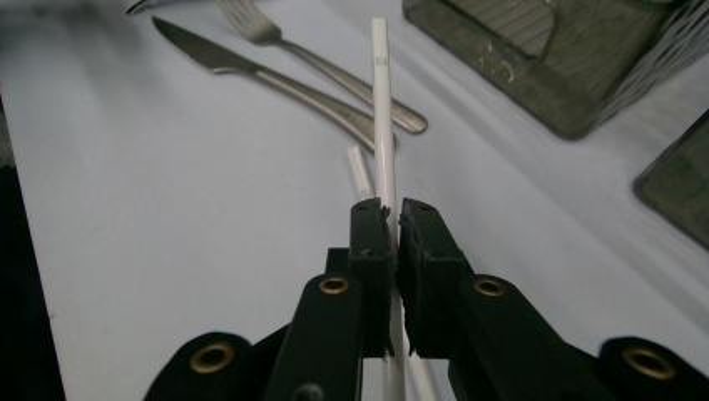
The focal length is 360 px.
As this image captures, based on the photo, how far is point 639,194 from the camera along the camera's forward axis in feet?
0.561

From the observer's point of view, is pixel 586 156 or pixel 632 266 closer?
pixel 632 266

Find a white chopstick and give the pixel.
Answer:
(382, 107)

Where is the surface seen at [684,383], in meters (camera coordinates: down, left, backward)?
(0.025, -0.046, -0.050)

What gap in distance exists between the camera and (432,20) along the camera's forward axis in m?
0.231

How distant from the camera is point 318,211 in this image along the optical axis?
187 mm

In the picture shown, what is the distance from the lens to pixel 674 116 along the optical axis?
19.1 cm

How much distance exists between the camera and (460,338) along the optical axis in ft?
0.227

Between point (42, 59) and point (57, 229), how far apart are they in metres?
0.166

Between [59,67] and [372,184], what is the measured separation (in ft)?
0.855

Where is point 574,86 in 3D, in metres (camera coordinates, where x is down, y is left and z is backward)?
(-0.053, -0.102, -0.168)

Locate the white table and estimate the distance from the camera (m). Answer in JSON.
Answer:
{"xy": [168, 251], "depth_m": 0.185}

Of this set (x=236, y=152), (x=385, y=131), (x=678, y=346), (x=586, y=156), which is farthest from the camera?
(x=236, y=152)

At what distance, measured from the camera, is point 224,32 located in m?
0.270

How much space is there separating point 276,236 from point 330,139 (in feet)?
0.211

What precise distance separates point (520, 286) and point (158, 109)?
0.781 ft

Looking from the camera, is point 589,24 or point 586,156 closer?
point 589,24

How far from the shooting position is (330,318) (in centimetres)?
6.1

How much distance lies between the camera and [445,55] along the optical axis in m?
0.232
